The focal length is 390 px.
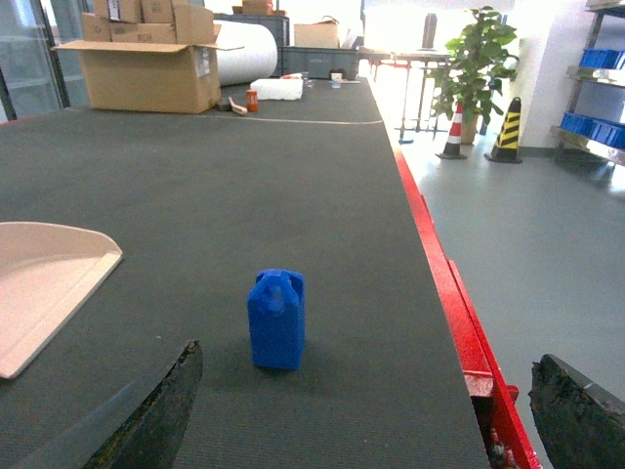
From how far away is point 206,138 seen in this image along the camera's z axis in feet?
3.88

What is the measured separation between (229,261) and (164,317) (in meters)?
0.14

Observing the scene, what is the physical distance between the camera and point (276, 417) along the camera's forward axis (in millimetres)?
321

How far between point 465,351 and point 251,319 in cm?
22.2

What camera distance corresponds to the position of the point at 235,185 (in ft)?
2.77

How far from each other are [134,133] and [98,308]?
0.95 metres

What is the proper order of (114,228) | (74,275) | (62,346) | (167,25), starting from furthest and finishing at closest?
(167,25)
(114,228)
(74,275)
(62,346)

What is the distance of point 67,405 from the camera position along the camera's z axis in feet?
1.08

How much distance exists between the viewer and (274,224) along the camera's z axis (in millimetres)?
676

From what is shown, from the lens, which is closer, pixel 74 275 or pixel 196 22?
pixel 74 275

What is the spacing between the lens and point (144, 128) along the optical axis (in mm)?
1289

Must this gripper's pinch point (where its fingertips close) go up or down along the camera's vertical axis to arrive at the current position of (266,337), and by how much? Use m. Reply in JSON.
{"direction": "down", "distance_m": 0.060}

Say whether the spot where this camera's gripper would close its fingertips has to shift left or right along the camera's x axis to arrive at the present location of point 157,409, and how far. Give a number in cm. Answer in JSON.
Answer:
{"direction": "left", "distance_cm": 4.6}

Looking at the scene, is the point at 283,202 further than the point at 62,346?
Yes

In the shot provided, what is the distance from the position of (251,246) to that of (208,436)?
34.1cm

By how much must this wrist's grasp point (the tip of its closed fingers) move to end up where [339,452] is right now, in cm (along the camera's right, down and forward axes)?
(0.5, 13.7, 19.4)

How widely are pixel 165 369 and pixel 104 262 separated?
0.51 metres

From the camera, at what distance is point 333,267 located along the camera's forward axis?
545 millimetres

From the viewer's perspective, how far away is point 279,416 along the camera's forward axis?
0.32 m

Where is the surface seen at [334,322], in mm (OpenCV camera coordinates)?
(15, 89, 431)

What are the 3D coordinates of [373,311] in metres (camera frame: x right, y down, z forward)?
(0.060, 0.079, 0.451)

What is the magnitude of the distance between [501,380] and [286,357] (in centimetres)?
17.5

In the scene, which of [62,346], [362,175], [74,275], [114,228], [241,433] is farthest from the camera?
[362,175]

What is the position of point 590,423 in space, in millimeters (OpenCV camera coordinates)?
(53, 35, 76)

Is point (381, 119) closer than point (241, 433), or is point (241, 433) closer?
point (241, 433)

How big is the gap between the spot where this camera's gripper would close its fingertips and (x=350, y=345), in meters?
0.31

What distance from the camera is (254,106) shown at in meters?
1.61
